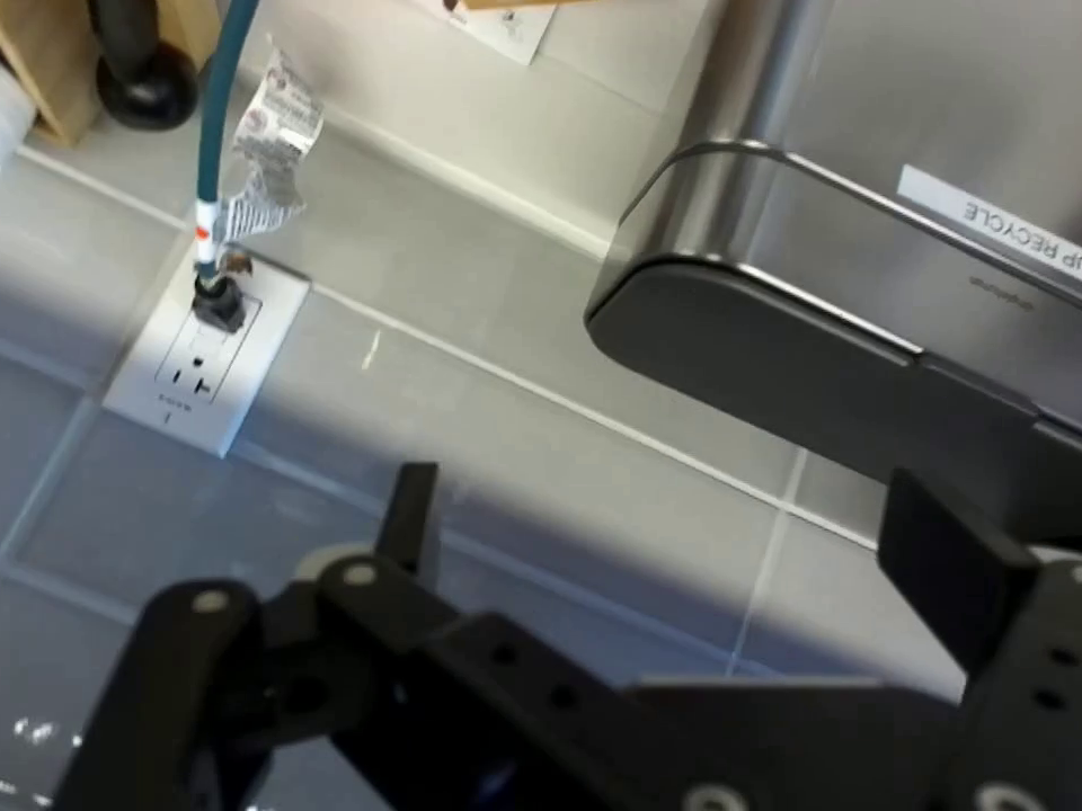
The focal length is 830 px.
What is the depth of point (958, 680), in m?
0.54
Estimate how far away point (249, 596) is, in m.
0.11
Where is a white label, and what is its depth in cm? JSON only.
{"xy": [925, 189], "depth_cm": 29.2}
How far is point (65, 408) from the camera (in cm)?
44.6
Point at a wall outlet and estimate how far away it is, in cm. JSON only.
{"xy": [188, 379], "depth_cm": 45.8}
